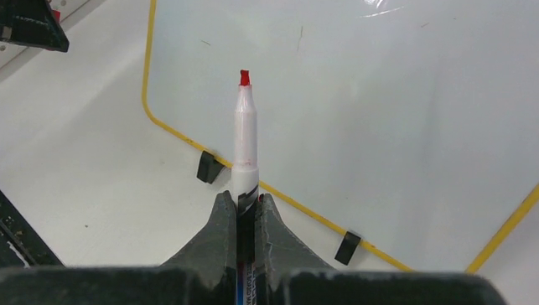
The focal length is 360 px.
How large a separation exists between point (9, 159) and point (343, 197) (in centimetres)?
39.3

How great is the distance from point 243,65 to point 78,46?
31.5 centimetres

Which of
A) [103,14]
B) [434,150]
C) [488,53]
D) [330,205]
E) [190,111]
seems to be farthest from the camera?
[103,14]

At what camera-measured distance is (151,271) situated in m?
0.03

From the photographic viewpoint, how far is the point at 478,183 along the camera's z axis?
25.5 cm

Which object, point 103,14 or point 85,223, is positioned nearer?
point 85,223

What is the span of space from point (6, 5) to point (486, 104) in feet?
1.22

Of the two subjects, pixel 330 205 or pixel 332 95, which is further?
pixel 330 205

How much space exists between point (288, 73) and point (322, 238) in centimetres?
15.9

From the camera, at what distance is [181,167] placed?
396 millimetres

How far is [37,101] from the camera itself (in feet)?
1.50

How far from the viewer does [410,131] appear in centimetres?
26.5

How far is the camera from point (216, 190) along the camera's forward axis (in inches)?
14.93

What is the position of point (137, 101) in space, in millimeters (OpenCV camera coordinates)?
(-164, -63, 443)

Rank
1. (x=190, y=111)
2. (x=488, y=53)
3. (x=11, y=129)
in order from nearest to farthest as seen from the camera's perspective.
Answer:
1. (x=488, y=53)
2. (x=190, y=111)
3. (x=11, y=129)

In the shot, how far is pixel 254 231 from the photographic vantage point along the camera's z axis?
0.10m

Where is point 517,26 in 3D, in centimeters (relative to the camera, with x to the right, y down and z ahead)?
(14.3, -7.3, 21.6)

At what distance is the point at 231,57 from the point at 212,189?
5.51 inches

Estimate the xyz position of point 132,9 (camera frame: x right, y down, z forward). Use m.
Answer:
(-0.202, -0.211, 0.524)

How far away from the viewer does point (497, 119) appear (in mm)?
237

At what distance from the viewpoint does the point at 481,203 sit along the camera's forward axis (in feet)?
0.85

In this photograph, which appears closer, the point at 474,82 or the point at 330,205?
the point at 474,82

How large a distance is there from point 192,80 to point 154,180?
0.12 metres
